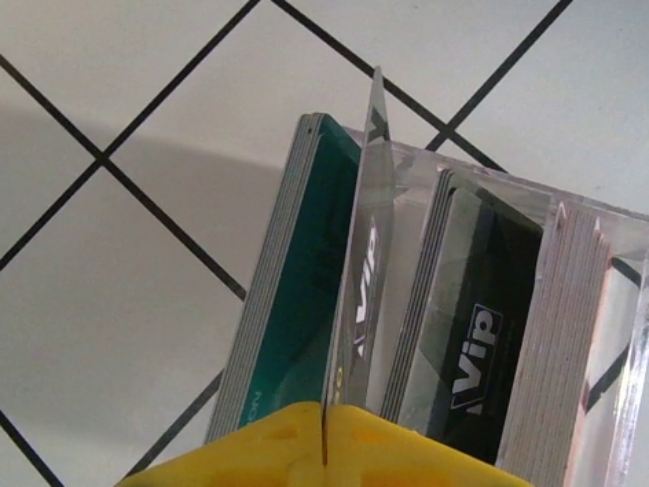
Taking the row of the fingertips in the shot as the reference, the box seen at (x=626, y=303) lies above it.
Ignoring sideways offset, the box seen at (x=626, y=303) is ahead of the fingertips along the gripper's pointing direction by 92 millimeters.
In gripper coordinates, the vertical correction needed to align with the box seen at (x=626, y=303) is 33 millimeters down.
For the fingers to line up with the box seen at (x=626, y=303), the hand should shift 108 millimeters right.
